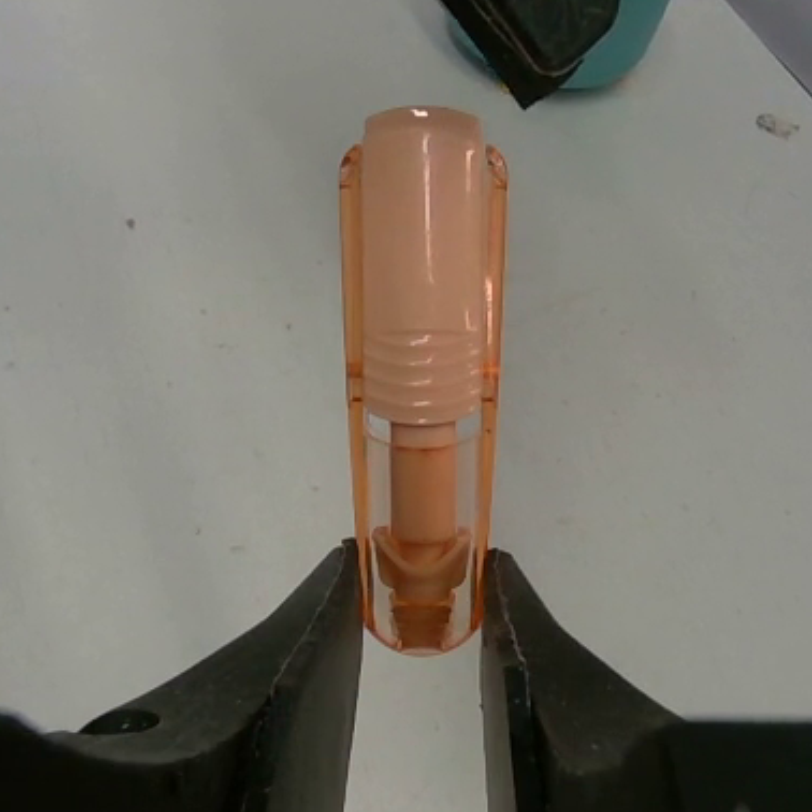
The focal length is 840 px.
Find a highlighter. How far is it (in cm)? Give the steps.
Location: (422, 185)
Endpoints: (423, 108), (423, 654)
Span in pixels = 654 - 108 = 546 px
True span ≈ 8.7 cm
Depth = focal length · true span / span in pixels = 840 · 8.7 / 546 = 13.4 cm
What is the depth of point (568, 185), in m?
0.520
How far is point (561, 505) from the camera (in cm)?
40.6
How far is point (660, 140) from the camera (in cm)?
55.7
